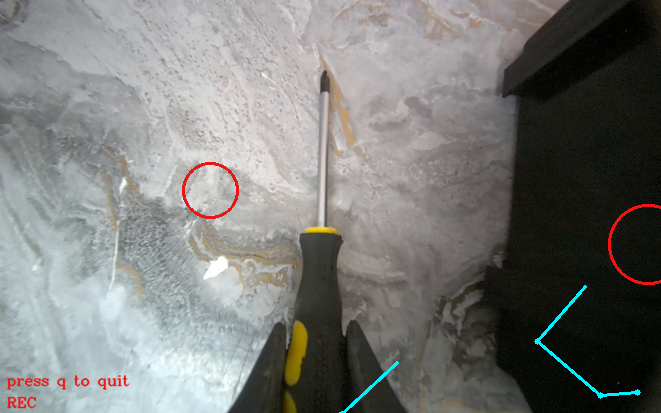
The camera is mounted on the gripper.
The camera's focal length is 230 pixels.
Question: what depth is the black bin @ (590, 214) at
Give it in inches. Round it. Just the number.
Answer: 3

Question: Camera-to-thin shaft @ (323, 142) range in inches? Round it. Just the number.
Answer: 4

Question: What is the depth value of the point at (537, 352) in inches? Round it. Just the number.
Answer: 3

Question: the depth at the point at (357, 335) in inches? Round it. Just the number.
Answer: 3

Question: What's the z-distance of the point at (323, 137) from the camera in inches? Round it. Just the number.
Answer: 4

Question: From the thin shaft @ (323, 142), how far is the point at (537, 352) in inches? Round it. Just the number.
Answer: 5

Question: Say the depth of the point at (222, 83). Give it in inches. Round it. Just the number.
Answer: 5

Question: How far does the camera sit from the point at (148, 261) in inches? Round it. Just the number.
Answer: 4

